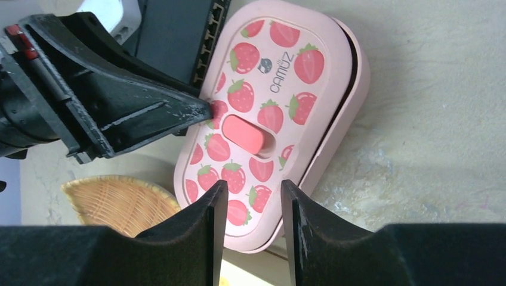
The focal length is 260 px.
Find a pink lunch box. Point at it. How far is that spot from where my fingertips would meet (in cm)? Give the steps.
Where the fingertips would meet: at (254, 192), depth: about 14.8 cm
Pink lunch box: at (285, 87), depth: about 17.5 cm
Ahead = object depth - fingertip depth = 17.5 - 14.8 = 2.7 cm
Right of the fingertips: about 2.1 cm
Down from the fingertips: about -6.6 cm
Straight-line distance = sqrt(ahead^2 + right^2 + down^2) = sqrt(2.7^2 + 2.1^2 + (-6.6)^2) = 7.4 cm
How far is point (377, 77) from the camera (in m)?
0.190
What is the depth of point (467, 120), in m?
0.162
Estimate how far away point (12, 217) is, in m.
0.636
